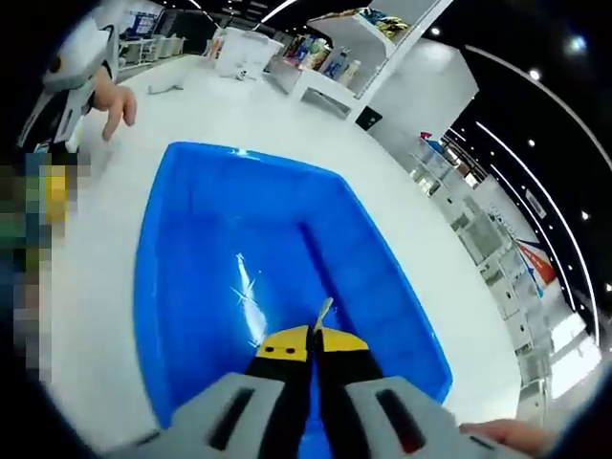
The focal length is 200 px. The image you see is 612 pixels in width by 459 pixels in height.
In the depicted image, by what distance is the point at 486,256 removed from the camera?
4.779 feet

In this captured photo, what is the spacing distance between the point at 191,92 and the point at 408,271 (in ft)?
2.13

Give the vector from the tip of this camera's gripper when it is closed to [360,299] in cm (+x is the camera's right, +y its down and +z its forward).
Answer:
(2.7, 0.6, 4.0)

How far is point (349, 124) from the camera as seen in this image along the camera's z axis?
938mm

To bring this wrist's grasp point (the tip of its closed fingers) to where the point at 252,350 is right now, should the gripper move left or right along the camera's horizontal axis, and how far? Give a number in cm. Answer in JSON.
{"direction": "left", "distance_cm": 5.8}

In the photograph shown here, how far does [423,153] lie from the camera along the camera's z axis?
216.7cm

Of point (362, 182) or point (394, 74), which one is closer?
point (362, 182)

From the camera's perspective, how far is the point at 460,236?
1.75m

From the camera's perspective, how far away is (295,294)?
175mm

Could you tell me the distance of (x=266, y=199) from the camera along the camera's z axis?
193 mm

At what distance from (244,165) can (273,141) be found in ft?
0.79

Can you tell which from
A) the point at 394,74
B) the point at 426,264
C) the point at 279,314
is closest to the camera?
the point at 279,314

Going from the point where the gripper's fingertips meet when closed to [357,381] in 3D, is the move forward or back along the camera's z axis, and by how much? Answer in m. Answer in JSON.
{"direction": "back", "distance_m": 0.071}

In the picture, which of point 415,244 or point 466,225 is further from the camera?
point 466,225

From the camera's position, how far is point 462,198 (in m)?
1.93

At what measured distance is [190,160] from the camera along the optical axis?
126mm

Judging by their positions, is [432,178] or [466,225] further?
[432,178]

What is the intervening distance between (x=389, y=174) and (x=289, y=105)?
1.452 feet

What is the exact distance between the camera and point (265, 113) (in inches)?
18.02

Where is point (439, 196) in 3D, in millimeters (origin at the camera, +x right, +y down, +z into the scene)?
(1368, -380, 1928)

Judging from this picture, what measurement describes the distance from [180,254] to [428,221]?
0.61m

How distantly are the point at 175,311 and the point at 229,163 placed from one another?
0.402 ft

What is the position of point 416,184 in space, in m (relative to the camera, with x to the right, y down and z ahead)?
(0.452, -0.210, 0.817)

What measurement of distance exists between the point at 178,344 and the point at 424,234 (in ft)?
1.68

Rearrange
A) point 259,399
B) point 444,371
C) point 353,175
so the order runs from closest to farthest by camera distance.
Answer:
point 259,399
point 444,371
point 353,175

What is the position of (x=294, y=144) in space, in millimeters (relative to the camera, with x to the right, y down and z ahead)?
(-47, -181, 396)

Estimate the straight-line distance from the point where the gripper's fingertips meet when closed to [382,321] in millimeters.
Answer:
51
